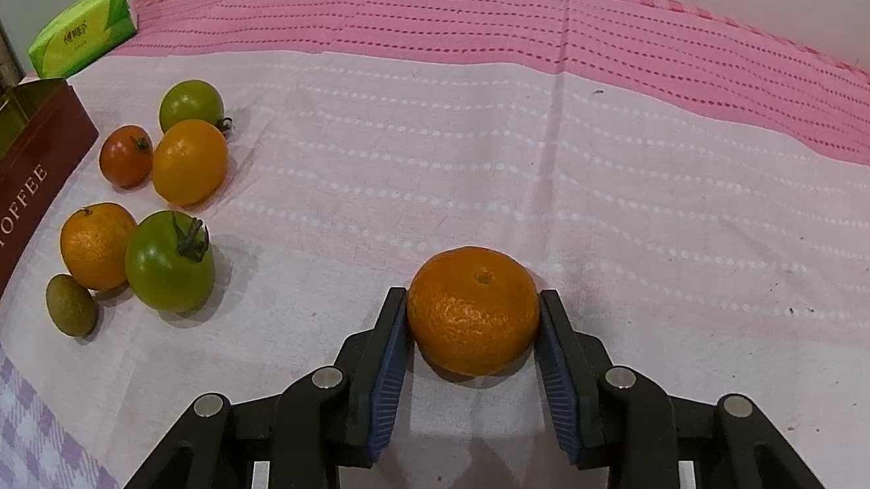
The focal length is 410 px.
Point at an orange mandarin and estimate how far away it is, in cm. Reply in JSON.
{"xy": [473, 310], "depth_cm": 9.9}
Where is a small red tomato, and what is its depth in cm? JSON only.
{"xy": [125, 156], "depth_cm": 14.6}
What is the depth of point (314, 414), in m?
0.065
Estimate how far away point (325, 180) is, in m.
0.163
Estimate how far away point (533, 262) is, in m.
0.139
